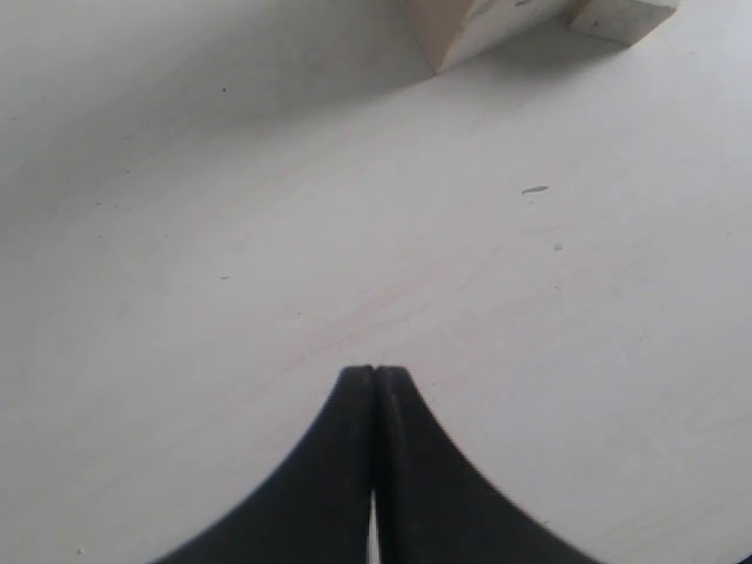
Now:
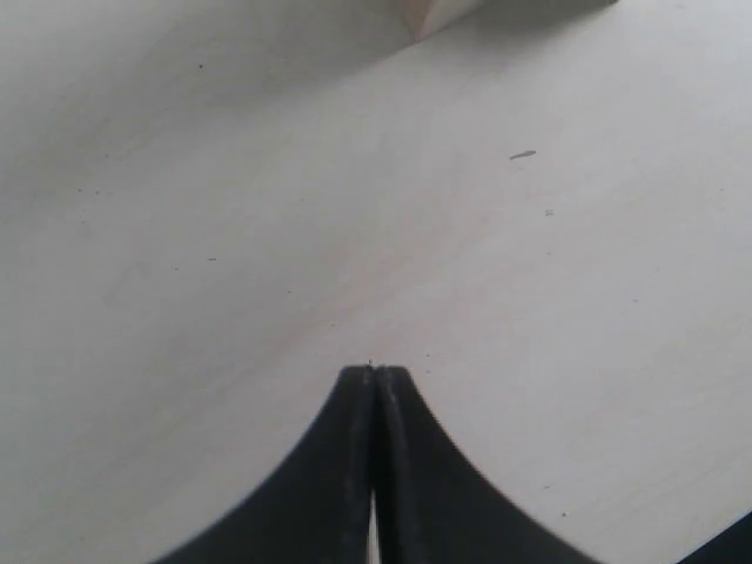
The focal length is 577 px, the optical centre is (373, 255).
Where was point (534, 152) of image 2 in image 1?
[545, 187]
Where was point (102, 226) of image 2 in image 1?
[117, 239]
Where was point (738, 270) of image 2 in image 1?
[742, 314]
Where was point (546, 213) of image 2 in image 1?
[555, 248]
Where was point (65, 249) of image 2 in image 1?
[79, 261]
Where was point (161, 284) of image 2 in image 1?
[172, 300]
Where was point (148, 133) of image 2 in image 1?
[168, 150]
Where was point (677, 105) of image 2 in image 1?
[688, 148]
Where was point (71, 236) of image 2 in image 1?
[85, 248]
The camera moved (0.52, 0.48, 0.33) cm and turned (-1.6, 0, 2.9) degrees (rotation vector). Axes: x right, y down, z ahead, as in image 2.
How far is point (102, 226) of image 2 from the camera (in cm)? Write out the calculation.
Same point in image 1: (117, 239)
Lens distortion: small
Without the rotation = (117, 239) rotated by (1.6, 0, -2.9) degrees = (116, 236)
Parallax in x = 116 - 102 = 14 px
Pixels from centre = 116 - 373 = -257 px
Depth = (focal length × move right - pixels from centre × move ahead) / parallax = (577 × 0.52 - (-257) × 0.33) / 14 = (300.04 - (-84.81)) / 14 = 384.85 / 14 = 27.5 cm
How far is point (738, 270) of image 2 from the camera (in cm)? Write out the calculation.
Same point in image 1: (742, 314)
Lens distortion: small
Without the rotation = (742, 314) rotated by (1.6, 0, -2.9) degrees = (743, 279)
Parallax in y = 279 - 270 = 9 px, too small to triangulate
Estimated depth ≈ 30.1 cm
